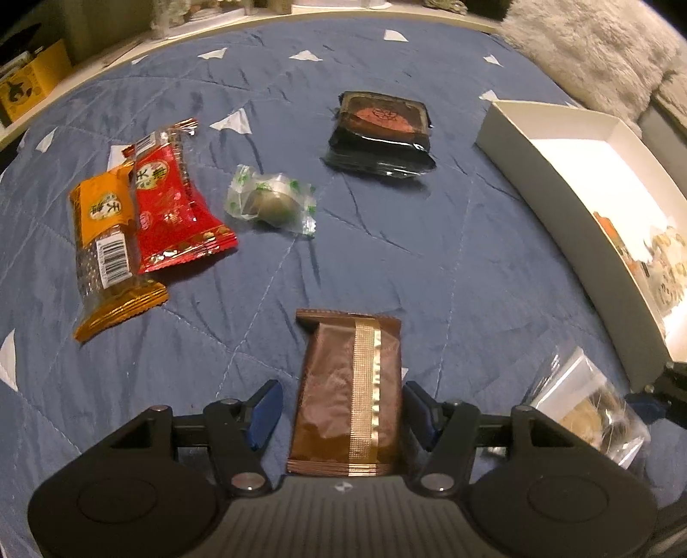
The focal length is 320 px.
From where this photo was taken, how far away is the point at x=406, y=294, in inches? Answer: Around 7.3 inches.
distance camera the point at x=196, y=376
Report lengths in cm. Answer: Close to 15.1 centimetres.
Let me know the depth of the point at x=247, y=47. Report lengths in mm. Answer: Roughly 271 millimetres.
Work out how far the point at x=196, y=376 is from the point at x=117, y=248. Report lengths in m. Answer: approx 0.085 metres
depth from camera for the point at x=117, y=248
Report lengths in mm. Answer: It's 144 millimetres away.
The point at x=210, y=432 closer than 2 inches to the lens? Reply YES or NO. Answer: NO.
